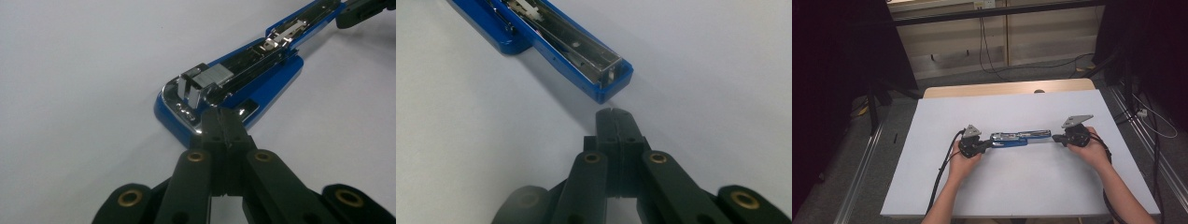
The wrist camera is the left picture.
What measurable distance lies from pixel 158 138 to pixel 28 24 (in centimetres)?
16.2

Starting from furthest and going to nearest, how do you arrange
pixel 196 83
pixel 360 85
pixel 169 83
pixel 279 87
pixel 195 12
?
pixel 195 12 → pixel 360 85 → pixel 279 87 → pixel 169 83 → pixel 196 83

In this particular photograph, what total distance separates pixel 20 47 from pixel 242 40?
0.629 ft

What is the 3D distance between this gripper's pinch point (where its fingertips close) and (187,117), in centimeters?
1.7

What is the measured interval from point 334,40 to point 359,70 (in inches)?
1.95

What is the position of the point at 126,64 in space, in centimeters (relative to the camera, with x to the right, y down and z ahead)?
(-5.8, -3.9, 16.4)

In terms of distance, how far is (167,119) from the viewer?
0.416ft

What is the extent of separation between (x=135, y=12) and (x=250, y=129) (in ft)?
0.56

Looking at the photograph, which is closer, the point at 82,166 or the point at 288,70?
the point at 82,166

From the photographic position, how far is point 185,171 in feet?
0.21

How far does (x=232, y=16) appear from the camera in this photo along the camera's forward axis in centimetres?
23.1

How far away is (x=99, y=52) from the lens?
0.17 metres

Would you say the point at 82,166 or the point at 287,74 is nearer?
the point at 82,166

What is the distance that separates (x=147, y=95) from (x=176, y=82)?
1.10 inches

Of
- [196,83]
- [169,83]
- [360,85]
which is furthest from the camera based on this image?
[360,85]

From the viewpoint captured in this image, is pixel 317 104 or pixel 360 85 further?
pixel 360 85

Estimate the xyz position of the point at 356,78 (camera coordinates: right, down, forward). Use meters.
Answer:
(0.152, -0.032, 0.194)

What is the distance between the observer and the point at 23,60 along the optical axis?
15.1 centimetres

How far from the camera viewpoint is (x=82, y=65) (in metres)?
0.16

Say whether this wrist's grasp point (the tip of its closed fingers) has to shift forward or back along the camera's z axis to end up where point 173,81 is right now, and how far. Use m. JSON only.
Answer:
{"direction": "forward", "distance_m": 0.020}

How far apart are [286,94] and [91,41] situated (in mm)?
172

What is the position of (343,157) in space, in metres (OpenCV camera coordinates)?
(0.100, 0.031, 0.138)

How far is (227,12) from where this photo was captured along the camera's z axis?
0.23 m

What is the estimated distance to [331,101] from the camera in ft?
0.56

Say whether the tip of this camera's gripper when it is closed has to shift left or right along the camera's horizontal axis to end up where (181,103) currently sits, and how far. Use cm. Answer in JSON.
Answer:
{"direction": "left", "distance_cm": 2.0}

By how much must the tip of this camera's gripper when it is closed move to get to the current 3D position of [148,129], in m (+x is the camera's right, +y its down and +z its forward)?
(-0.041, 0.004, 0.017)

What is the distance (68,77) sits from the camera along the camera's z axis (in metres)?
0.15
